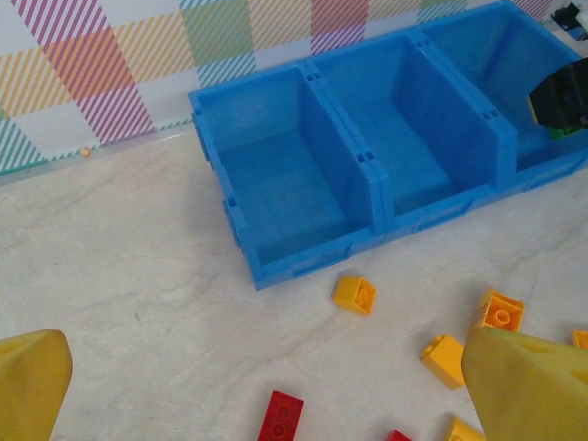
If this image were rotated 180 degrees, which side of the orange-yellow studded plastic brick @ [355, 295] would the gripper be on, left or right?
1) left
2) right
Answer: 2
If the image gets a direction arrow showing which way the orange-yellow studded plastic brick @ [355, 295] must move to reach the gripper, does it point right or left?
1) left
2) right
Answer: 1
